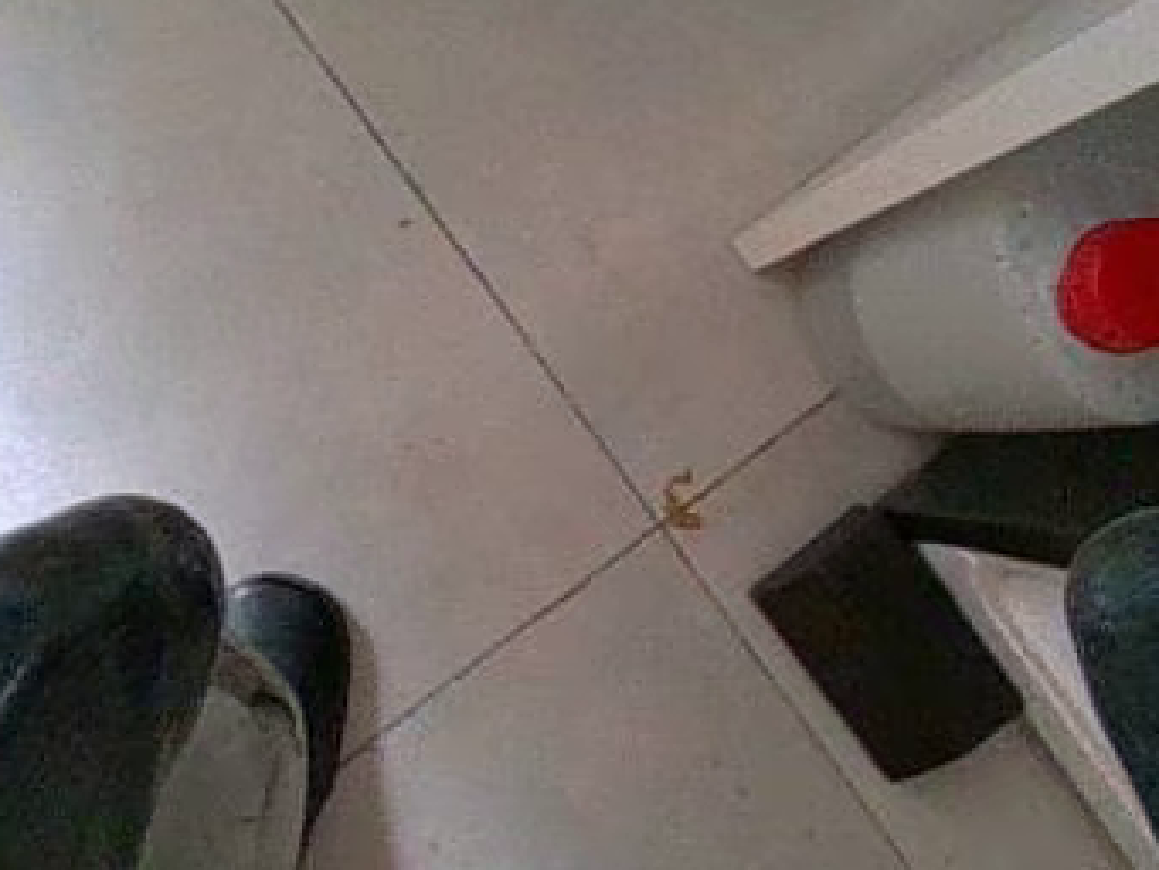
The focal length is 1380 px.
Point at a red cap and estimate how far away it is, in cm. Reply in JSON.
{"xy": [1133, 290], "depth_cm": 46.6}
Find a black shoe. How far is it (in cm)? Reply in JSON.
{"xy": [280, 620], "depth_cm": 62.8}
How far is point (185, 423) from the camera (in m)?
0.647
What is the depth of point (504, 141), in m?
0.661
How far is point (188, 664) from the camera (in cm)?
9.6
